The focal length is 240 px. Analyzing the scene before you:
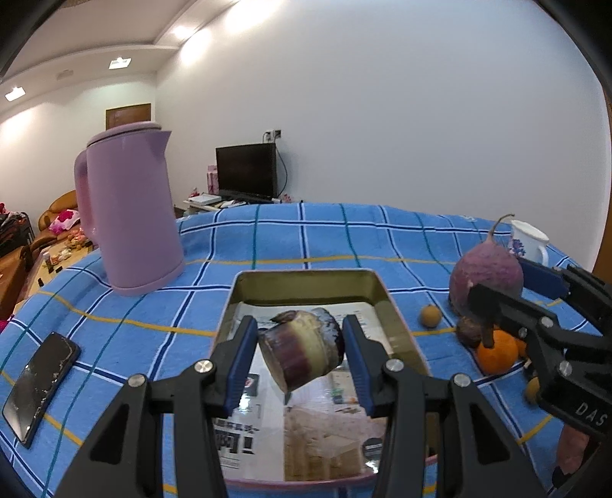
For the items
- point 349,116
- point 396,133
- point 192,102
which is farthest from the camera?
point 192,102

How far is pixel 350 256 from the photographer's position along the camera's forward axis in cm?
35.4

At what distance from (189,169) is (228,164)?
1.11 metres

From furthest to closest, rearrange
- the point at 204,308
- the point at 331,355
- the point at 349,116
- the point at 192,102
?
the point at 192,102 → the point at 349,116 → the point at 204,308 → the point at 331,355

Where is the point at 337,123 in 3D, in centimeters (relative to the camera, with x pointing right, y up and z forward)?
(25.3, 91.7, 134.8)

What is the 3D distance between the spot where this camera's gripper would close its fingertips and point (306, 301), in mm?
132

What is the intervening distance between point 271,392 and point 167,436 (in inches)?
3.57

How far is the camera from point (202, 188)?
8.538 feet

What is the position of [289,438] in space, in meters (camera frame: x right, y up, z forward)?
(-0.007, -0.121, 0.127)

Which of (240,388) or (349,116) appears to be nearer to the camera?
(240,388)

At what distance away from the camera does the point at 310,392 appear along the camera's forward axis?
0.16 m

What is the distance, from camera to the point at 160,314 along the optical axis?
0.23 m

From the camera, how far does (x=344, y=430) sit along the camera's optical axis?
0.433 feet

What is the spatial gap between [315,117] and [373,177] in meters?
0.60

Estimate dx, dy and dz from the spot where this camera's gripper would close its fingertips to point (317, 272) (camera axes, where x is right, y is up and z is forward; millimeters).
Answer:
(19, 24, 115)

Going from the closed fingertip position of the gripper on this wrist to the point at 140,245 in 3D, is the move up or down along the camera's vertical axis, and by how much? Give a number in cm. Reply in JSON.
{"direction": "up", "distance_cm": 5.7}

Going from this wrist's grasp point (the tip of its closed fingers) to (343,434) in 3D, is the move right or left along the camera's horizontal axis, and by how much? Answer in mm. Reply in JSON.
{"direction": "right", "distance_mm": 31}

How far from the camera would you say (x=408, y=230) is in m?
0.40

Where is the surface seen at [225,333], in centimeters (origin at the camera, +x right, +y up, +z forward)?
(-6.3, -6.1, 18.6)

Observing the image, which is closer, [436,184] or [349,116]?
[436,184]

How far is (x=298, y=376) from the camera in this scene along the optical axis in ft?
0.33

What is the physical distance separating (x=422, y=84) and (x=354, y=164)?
2.334 feet

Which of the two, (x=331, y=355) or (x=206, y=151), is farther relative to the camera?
(x=206, y=151)

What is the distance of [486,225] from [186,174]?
10.671ft

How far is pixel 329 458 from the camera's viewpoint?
0.368 feet

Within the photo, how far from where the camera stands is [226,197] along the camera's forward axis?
211.9 centimetres

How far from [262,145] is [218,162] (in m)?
0.61
